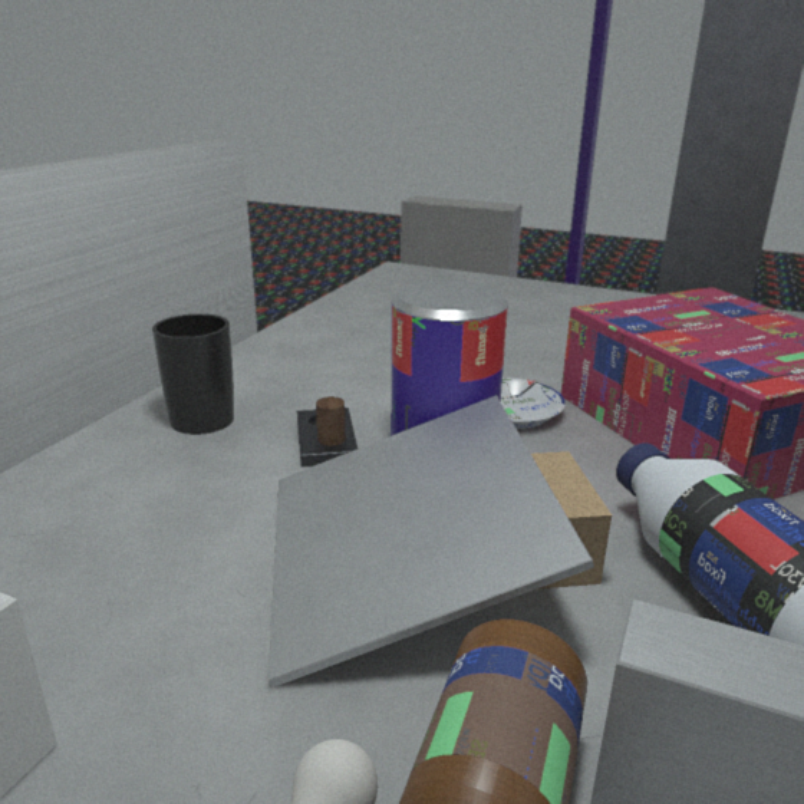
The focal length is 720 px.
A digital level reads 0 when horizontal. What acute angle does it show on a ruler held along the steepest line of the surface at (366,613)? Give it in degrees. 21
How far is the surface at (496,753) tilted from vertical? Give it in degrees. 85
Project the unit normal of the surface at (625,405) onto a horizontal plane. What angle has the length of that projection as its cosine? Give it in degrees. 0
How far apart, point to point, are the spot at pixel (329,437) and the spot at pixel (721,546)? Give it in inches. 9.9
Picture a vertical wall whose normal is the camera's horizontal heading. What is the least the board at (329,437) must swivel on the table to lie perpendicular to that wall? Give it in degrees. 10
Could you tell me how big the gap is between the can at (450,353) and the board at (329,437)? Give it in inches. 0.9
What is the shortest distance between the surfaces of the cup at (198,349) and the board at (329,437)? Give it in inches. 1.8
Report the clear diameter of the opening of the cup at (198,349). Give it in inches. 1.8
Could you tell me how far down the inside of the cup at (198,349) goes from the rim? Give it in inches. 2.8
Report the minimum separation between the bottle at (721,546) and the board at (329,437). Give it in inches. 6.5
